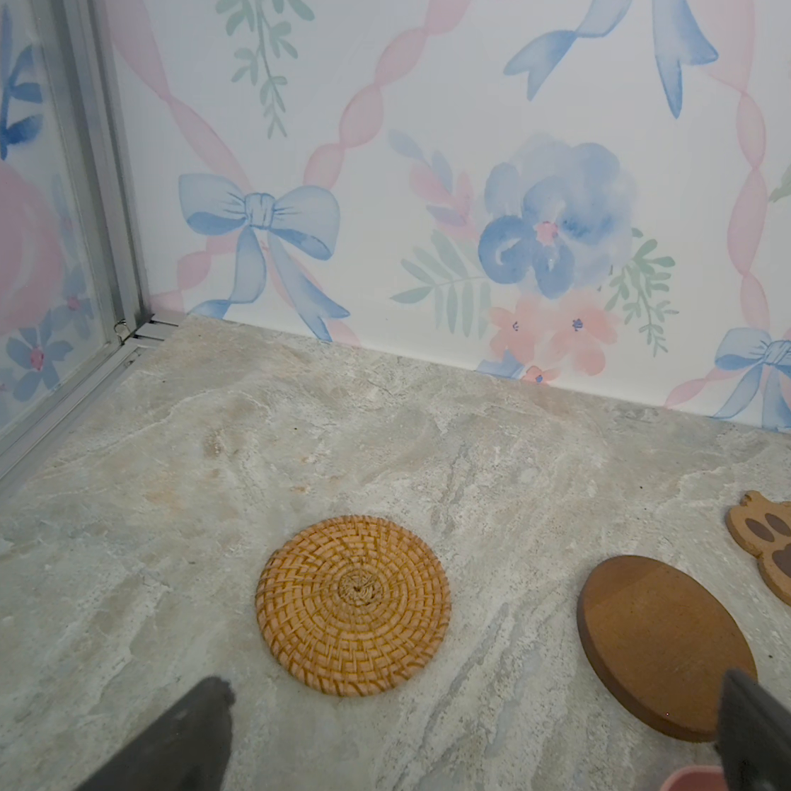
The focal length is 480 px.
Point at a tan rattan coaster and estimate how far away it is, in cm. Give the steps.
Pixel: (351, 598)
Edge pixels: (270, 647), (438, 563)
Span in pixels = sqrt((438 - 270)^2 + (647 - 563)^2) = 188 px
True span ≈ 10.3 cm
Depth = focal length * true span / span in pixels = 480 * 10.3 / 188 = 26.3 cm
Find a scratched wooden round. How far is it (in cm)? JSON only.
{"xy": [662, 639], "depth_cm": 28.7}
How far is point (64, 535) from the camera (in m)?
0.263
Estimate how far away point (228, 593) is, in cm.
26.1
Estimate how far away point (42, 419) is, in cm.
38.3
